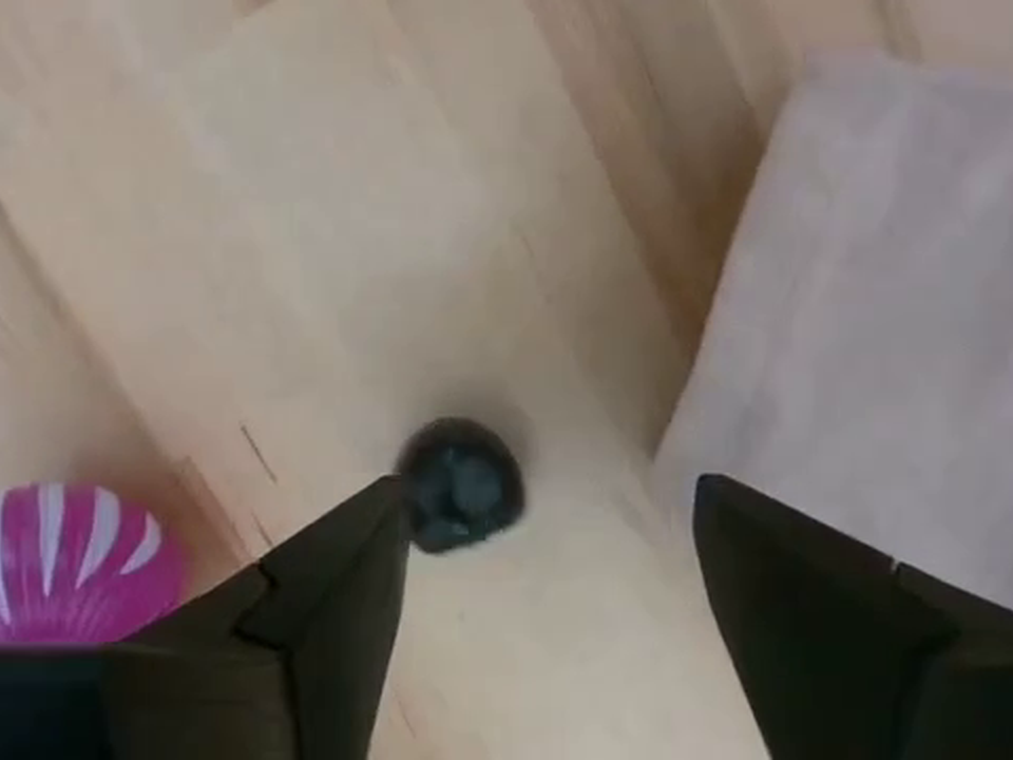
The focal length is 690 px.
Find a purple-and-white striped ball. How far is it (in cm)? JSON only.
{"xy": [45, 566], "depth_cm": 12.7}
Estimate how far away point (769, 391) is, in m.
0.110
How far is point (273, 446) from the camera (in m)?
0.150
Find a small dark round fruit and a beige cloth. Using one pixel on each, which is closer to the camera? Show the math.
Small dark round fruit: at (456, 465), depth ≈ 13.4 cm
Beige cloth: at (931, 391), depth ≈ 10.7 cm
Compare the depths: 10.7 < 13.4
Closer to the camera: beige cloth
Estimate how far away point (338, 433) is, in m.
0.147
